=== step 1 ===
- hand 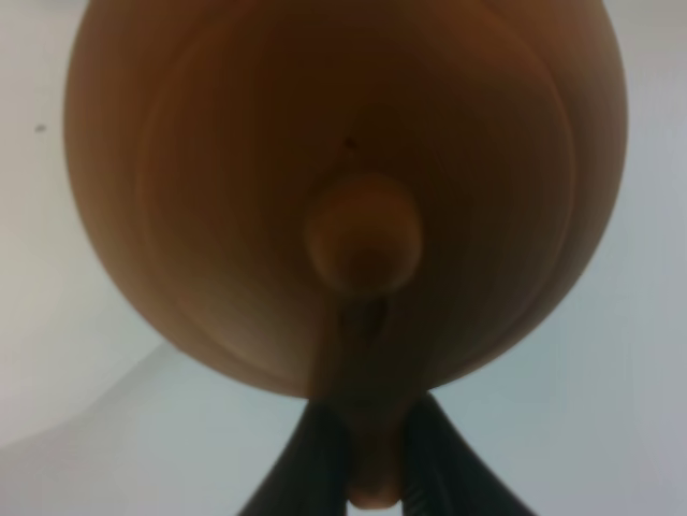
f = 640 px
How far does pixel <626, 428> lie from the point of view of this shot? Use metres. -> 0.281 metres
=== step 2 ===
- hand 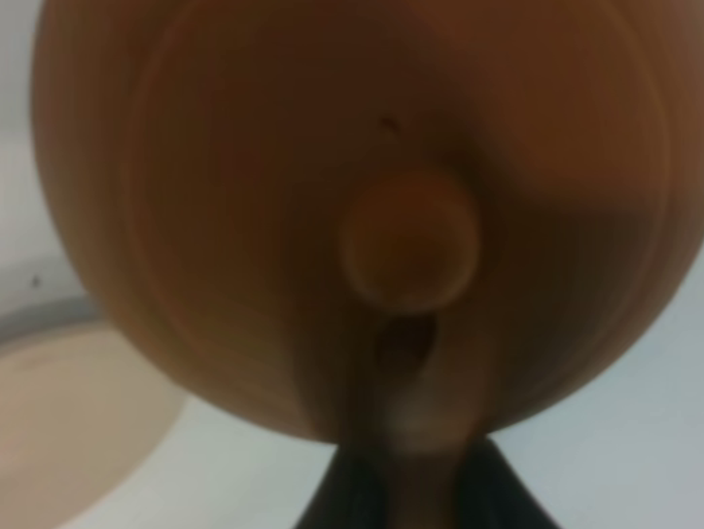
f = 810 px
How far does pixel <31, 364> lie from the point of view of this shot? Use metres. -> 0.229 metres
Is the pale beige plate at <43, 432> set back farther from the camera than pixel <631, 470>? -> no
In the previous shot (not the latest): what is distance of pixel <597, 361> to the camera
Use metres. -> 0.268 metres
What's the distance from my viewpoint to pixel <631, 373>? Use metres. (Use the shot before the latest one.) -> 0.268 metres
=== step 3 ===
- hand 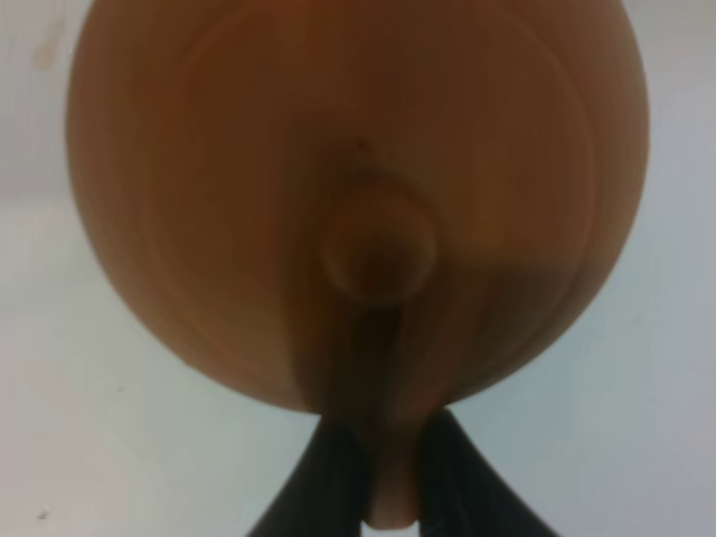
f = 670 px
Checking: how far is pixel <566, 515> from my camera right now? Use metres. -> 0.264 metres
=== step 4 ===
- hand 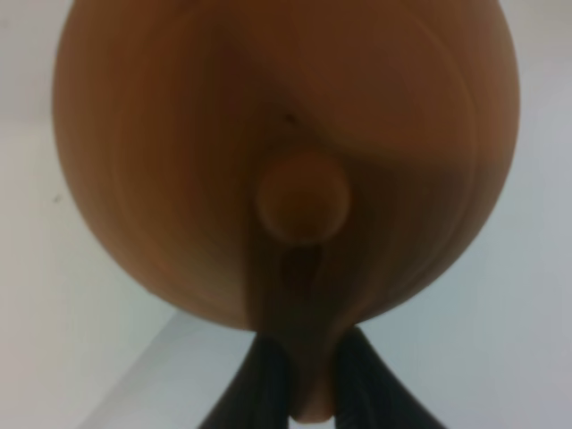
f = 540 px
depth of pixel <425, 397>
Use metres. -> 0.274 metres
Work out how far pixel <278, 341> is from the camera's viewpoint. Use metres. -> 0.109 metres
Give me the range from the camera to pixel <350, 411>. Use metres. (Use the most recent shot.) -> 0.093 metres
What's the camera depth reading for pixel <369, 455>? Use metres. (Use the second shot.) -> 0.108 metres
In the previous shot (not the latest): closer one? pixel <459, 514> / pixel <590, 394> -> pixel <459, 514>
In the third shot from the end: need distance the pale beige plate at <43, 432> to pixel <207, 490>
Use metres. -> 0.145 metres
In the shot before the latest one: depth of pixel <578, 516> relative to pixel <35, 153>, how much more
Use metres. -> 0.096 metres
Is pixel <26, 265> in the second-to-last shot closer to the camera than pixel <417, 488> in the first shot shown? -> no
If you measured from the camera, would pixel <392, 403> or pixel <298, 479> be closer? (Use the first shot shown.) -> pixel <298, 479>
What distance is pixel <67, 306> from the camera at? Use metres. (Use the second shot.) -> 0.219 metres
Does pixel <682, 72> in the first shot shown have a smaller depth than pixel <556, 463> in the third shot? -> yes
